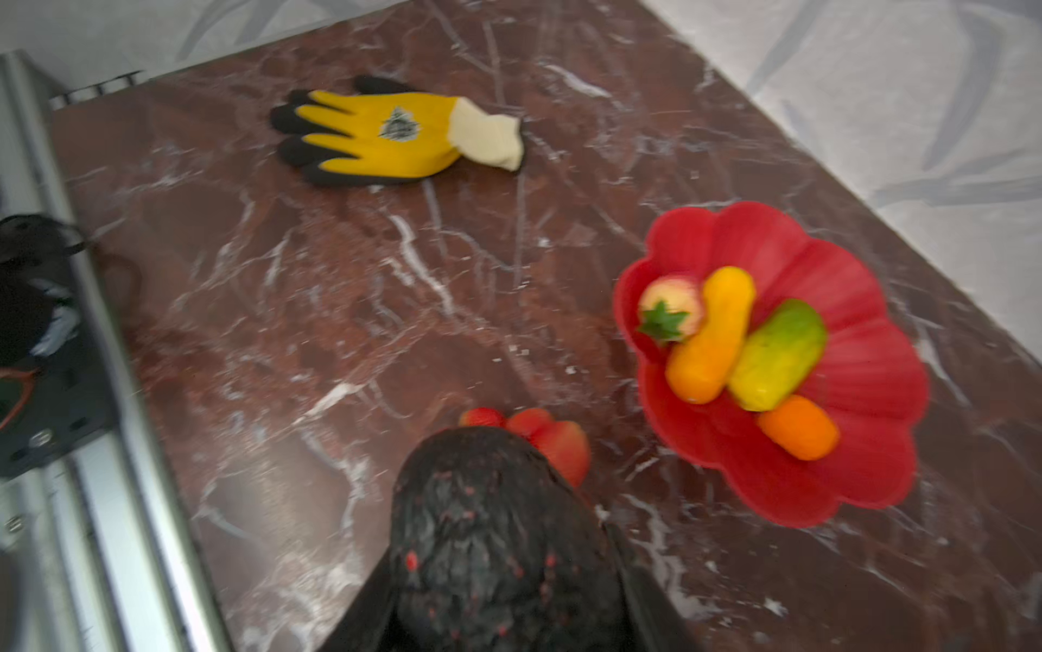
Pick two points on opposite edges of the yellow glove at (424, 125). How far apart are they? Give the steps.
Actual size ≈ 22.5 cm
Edge pixels: (288, 137), (517, 118)
Size in pixels = √((517 - 288)² + (137 - 118)²) = 230 px
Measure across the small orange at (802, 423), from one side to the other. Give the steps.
Actual size ≈ 4.0 cm
Edge pixels: (783, 448), (816, 405)
Size in pixels = √((816 - 783)² + (448 - 405)²) = 54 px
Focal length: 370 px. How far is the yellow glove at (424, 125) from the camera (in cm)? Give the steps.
Depth = focal length × actual size / size in pixels = 370 × 22.5 / 230 = 36.2 cm
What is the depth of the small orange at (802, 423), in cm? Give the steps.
Depth = focal length × actual size / size in pixels = 370 × 4.0 / 54 = 27.4 cm
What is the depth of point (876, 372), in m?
0.31
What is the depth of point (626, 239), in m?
0.38
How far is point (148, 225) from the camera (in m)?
0.33
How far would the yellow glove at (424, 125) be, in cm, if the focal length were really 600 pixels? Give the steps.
Depth = focal length × actual size / size in pixels = 600 × 22.5 / 230 = 58.7 cm
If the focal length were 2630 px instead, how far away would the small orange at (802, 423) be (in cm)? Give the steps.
Depth = focal length × actual size / size in pixels = 2630 × 4.0 / 54 = 194.8 cm
